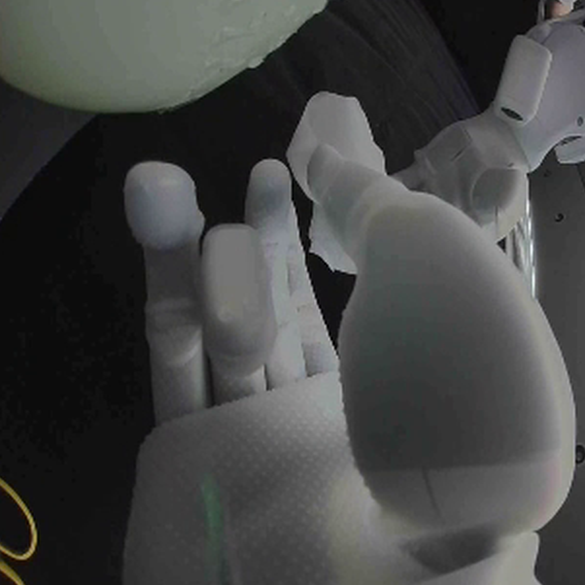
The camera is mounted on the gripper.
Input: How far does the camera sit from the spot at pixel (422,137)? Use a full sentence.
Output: The estimated depth of the spot at pixel (422,137) from the camera is 45.5 inches.
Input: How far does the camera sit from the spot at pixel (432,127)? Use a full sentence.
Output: The estimated depth of the spot at pixel (432,127) from the camera is 48.7 inches.
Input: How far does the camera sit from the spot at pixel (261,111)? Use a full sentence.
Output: The estimated depth of the spot at pixel (261,111) from the camera is 26.5 inches.
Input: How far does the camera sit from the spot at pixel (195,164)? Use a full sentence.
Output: The estimated depth of the spot at pixel (195,164) from the camera is 22.2 inches.
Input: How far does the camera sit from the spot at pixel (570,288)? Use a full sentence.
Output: The estimated depth of the spot at pixel (570,288) from the camera is 38.8 inches.
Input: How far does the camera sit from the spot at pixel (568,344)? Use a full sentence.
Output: The estimated depth of the spot at pixel (568,344) from the camera is 35.2 inches.
